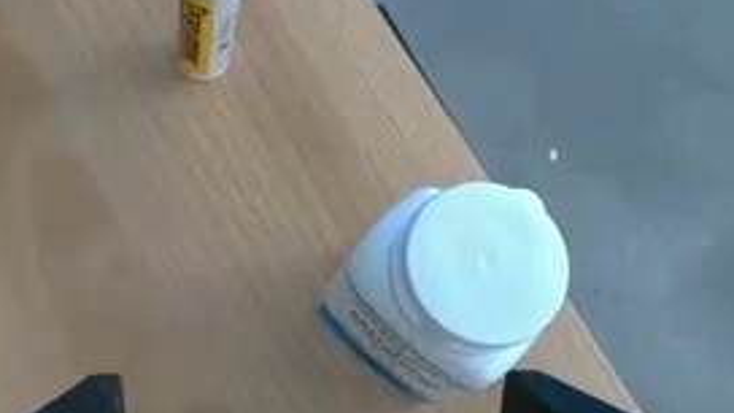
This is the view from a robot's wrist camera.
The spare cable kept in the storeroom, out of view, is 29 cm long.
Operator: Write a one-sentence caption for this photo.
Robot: A white lidded bottle stands near the edge of a wood-grain table, with a small yellow and white tube farther back.
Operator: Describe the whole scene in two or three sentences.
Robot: A white bottle with a white lid and a printed label sits near the edge of a light brown, wood-grain table. A small yellow and white cylindrical container is partly visible at the top of the view. Beyond the table is a grey floor with a small white speck on it, and dark gripper tips show at the bottom.
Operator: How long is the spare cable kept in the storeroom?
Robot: The spare cable is 29 cm long.
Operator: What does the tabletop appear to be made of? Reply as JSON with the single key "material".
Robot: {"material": "wood"}
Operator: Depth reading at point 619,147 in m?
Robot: ~1.48 m
